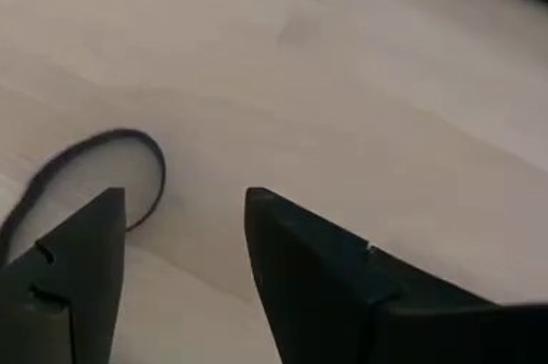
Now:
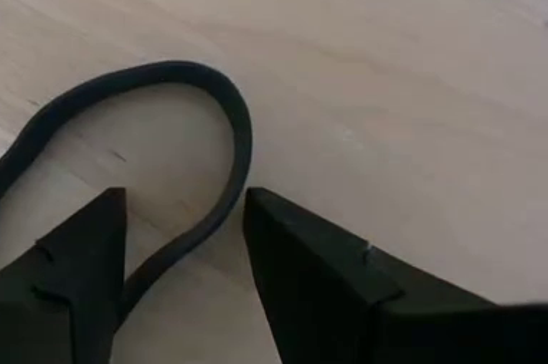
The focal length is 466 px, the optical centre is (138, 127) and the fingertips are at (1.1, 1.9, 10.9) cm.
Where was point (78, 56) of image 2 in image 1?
[59, 126]
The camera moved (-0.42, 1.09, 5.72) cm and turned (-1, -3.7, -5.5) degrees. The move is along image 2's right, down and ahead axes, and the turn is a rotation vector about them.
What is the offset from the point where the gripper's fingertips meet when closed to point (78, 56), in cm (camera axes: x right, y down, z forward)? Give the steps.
Same point in image 1: (59, 126)
Lens distortion: small
Without the rotation = (59, 126) rotated by (1, 3.7, 5.5) degrees = (90, 112)
Disparity in y = 112 - 56 = 56 px
Pixels from centre = 112 - 127 = -15 px
Depth = (focal length × move down - pixels from centre × move ahead) / disparity = (466 × 1.09 - (-15) × 5.72) / 56 = (507.94 - (-85.8)) / 56 = 593.74 / 56 = 10.6 cm
Right of the camera = (x - centre x) × depth / focal length = (78 - 138) × 10.6 / 466 = -1.4 cm
Down from the camera = (y - centre y) × depth / focal length = (56 - 127) × 10.6 / 466 = -1.6 cm
From the fingertips = (right, down, depth) - fingertips = (-1.4, -1.6, 10.6) - (1.1, 1.9, 10.9) = (-2.5, -3.5, -0.3) cm
Between the fingers? no
